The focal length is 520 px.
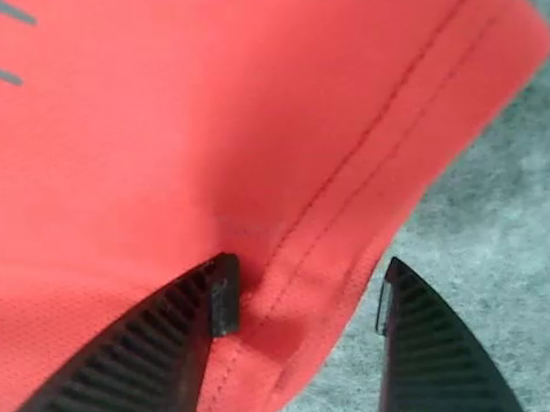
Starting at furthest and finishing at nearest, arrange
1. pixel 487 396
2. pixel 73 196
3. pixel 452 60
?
pixel 73 196 → pixel 452 60 → pixel 487 396

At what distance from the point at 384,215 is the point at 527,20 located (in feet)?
0.169

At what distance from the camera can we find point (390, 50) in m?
0.106

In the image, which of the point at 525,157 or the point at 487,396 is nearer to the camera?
the point at 487,396

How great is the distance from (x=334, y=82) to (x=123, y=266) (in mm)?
73

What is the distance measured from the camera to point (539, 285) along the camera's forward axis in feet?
0.473

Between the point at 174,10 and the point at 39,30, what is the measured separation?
3.0 centimetres

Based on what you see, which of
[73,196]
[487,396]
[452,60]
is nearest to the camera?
[487,396]

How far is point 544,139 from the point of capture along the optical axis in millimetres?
121

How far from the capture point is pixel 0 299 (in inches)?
5.62

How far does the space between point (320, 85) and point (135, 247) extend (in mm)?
63

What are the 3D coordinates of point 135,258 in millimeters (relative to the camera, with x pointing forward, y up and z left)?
(135, -14, 36)

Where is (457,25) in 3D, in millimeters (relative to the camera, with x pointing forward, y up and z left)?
(104, 36, -37)

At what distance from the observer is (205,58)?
0.108 meters

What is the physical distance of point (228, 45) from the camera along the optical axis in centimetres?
10.6

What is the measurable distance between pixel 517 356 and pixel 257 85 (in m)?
0.116

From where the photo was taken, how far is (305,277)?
0.131 metres

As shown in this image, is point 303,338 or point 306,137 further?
point 303,338

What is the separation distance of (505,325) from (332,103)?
89mm

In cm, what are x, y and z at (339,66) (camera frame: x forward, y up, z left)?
(10.8, 2.9, -1.4)

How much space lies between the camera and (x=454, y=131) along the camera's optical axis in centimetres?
11.4

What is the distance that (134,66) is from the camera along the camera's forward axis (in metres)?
0.111
